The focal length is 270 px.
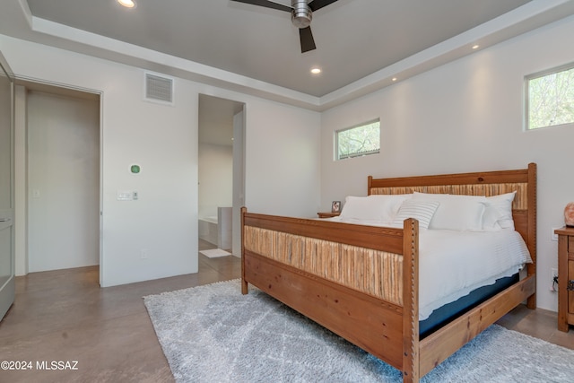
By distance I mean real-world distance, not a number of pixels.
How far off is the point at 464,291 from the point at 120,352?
2323mm

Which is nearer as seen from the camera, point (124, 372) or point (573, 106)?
point (124, 372)

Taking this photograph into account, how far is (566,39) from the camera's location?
7.98ft

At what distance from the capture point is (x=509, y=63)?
9.05 feet

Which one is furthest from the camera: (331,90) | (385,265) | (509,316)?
(331,90)

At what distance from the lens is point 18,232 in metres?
3.62

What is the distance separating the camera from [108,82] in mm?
3268

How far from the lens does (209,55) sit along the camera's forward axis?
11.1ft

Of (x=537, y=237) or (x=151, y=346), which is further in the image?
(x=537, y=237)

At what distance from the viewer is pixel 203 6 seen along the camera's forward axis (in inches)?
98.9

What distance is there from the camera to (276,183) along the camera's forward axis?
465 cm

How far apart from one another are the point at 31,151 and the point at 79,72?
1.63 meters

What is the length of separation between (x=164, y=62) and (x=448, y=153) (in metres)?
3.64

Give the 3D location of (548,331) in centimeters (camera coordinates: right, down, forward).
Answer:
(206, 110, 215)

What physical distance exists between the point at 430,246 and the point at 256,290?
2030 millimetres

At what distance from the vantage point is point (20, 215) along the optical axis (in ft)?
11.9

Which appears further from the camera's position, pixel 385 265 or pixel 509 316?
pixel 509 316

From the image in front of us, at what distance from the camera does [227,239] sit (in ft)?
18.5

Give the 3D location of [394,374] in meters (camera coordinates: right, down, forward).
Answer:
(0.63, 1.08, 1.61)

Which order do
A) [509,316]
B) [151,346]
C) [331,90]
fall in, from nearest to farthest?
1. [151,346]
2. [509,316]
3. [331,90]

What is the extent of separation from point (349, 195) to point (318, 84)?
1842 millimetres

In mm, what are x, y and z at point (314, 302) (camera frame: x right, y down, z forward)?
(200, 812, 1985)

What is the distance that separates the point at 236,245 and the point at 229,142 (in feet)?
12.1
